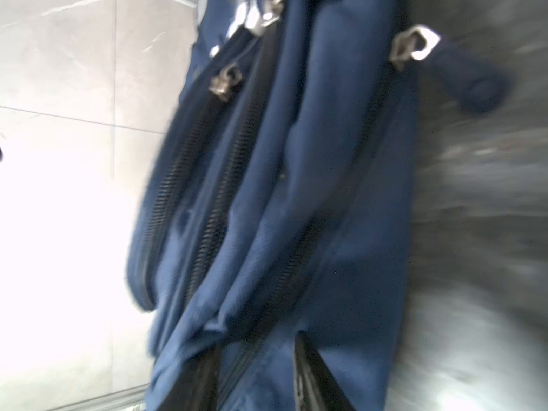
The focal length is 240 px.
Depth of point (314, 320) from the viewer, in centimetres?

9.8

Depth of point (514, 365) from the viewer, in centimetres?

8.8

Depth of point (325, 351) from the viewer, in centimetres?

10.2

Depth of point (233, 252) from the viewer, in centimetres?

7.7

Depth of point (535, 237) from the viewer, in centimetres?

8.4

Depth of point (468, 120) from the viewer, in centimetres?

10.0

